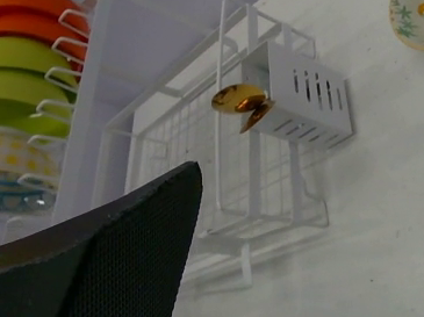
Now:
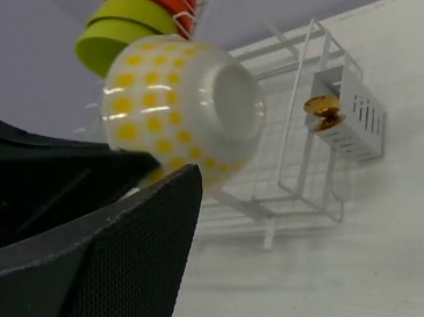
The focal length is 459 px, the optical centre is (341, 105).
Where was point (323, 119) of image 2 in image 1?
[250, 113]
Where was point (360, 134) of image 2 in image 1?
[314, 116]
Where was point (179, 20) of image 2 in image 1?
[61, 49]
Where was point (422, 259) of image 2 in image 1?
[421, 250]
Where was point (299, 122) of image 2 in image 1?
hidden
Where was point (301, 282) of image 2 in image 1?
[299, 307]
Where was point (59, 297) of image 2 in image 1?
on the gripper
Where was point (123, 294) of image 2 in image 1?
on the gripper
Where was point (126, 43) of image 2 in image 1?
out of view
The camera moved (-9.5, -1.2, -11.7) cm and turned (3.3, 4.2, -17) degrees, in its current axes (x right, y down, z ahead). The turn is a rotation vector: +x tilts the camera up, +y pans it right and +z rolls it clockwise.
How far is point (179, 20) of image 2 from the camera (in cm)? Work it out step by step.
In image 1: (61, 49)
Lens distortion: small
Corrected for the turn = (61, 49) rotated by (-3.3, -4.2, 17) degrees = (43, -14)
Parallax in x = 43 - 179 = -136 px
Pixels from centre = 43 - 341 = -298 px
Depth = (focal length * move right - pixels from centre * move ahead) / parallax = (459 * (-9.5) - (-298) * (-11.7)) / (-136) = (-4360.5 - 3486.6) / (-136) = -7847.1 / (-136) = 57.7 cm
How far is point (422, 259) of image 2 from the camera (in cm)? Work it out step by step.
In image 1: (421, 250)
Lens distortion: small
Corrected for the turn = (421, 250) rotated by (-3.3, -4.2, 17) degrees = (338, 291)
Parallax in x = 338 - 422 = -84 px
Pixels from centre = 338 - 341 = -3 px
Depth = (focal length * move right - pixels from centre * move ahead) / parallax = (459 * (-9.5) - (-3) * (-11.7)) / (-84) = (-4360.5 - 35.1) / (-84) = -4395.6 / (-84) = 52.3 cm
